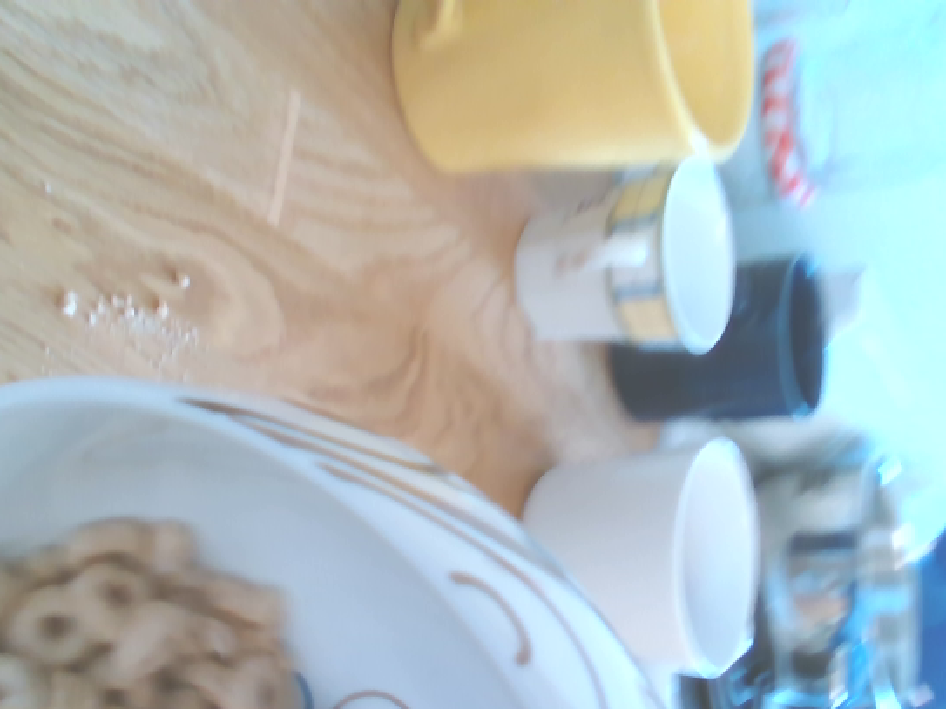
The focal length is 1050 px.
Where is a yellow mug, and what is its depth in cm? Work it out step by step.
Position in the image: (506, 82)
Opposite edges: (398, 86), (753, 86)
Size in the image = 753 - 398 = 355 px
Real size ≈ 13.9 cm
Depth = focal length * real size / size in the image = 1050 * 13.9 / 355 = 41.1 cm
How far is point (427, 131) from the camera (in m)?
0.419
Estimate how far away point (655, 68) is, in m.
0.346
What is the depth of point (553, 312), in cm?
48.4
